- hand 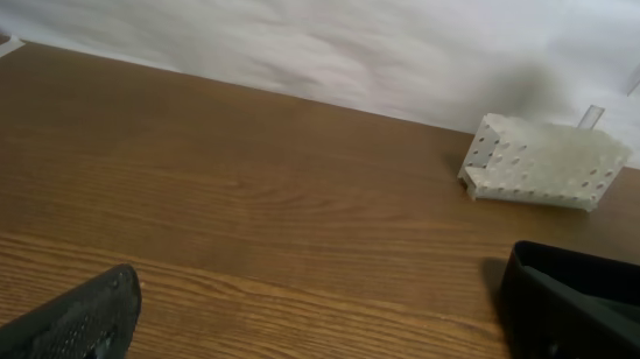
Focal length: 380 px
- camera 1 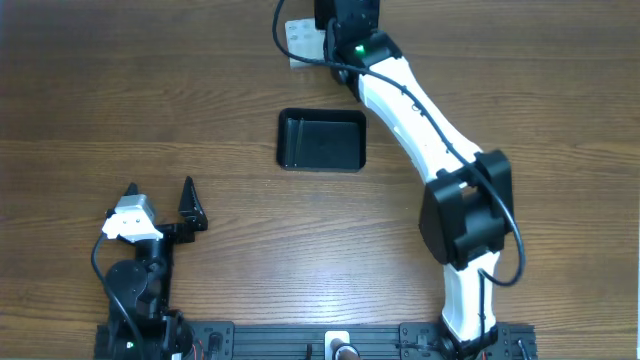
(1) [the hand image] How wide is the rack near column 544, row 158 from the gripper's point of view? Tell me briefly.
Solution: The rack near column 544, row 158 has a width of 101mm.
